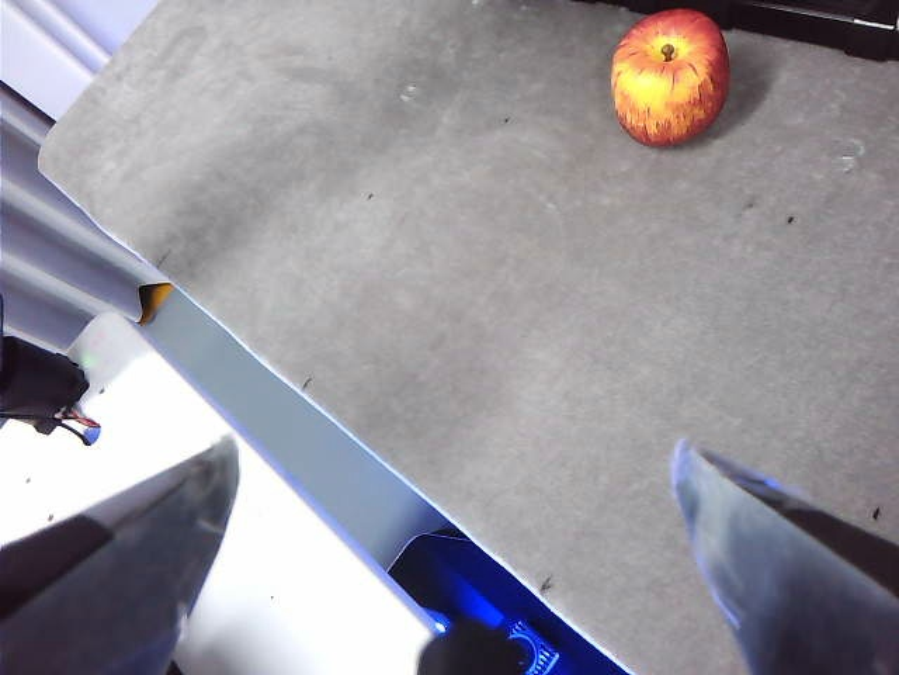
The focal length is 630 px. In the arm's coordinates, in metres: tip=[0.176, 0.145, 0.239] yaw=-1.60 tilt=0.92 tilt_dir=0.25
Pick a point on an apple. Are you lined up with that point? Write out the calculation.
Apple: at (669, 62)
Going straight down, the gripper lands at: (609, 590)
Offset right in the image ≈ 0.073 m
Offset up in the image ≈ 0.270 m
Image right, in the arm's axes = (cos(yaw), sin(yaw)) = (cos(-1.60), sin(-1.60)) = (-0.029, -1.000)
Image up, in the arm's axes = (-sin(yaw), cos(yaw)) = (1.000, -0.029)
Move = offset right × image right + offset up × image up = 0.073 × (-0.029, -1.000) + 0.270 × (1.000, -0.029) = (0.268, -0.081) m
New position = tip + move = (0.176, 0.145) + (0.268, -0.081) = (0.444, 0.064) m
Length of the move = √(0.268² + (-0.081)²) = 0.280 m
Lined up (within 0.02 m)? 0.280 ≥ 0.02, so no
